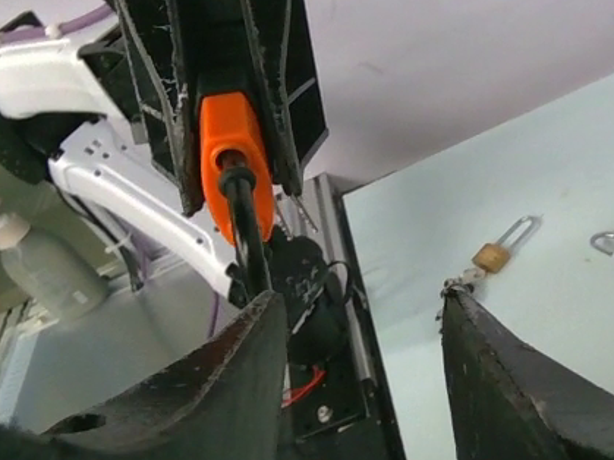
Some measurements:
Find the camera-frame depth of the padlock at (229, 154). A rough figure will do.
Roughly 18 centimetres from the viewpoint.
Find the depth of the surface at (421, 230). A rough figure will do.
Roughly 72 centimetres from the viewpoint.
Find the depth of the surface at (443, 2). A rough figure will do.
Roughly 76 centimetres from the viewpoint.
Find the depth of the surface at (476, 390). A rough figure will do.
Roughly 10 centimetres from the viewpoint.
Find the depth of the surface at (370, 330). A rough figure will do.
Roughly 65 centimetres from the viewpoint.
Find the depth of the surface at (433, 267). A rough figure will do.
Roughly 67 centimetres from the viewpoint.
